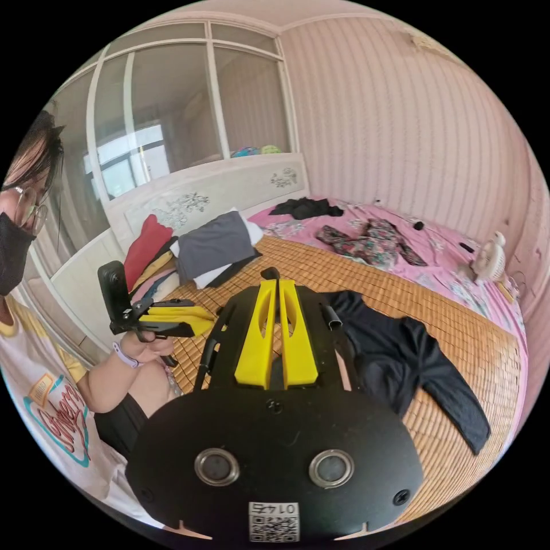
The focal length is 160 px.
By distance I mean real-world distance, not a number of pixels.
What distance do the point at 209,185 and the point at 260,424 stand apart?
1.280 m

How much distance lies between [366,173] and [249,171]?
114.7cm

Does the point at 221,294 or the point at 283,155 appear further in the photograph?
the point at 283,155

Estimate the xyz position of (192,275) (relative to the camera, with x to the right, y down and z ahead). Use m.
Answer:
(-0.328, -0.013, 0.580)

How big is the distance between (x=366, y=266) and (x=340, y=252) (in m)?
0.153

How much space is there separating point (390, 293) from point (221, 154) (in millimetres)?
1477

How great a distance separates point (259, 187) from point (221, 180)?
0.372 m

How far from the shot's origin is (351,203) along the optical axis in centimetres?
146.1

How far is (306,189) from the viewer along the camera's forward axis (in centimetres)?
173.2

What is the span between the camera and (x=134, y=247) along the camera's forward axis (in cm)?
58.0

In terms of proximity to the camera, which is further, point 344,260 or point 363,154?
point 363,154

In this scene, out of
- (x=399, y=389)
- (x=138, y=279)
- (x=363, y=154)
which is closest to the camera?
(x=399, y=389)

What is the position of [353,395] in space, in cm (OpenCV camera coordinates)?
(2.8, 4.1, 4.5)

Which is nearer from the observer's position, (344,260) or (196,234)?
(196,234)

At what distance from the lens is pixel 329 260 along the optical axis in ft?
2.512

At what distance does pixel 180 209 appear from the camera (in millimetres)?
909

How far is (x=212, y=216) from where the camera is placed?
1092mm

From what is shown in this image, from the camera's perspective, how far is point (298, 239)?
97.0 cm

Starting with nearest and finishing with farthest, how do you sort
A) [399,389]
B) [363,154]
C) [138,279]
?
[399,389], [138,279], [363,154]

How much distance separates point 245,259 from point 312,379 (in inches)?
29.10

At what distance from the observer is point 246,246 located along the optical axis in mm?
676

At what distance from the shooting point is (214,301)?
2.110ft

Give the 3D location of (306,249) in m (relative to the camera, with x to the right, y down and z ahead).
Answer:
(0.170, -0.164, 0.867)
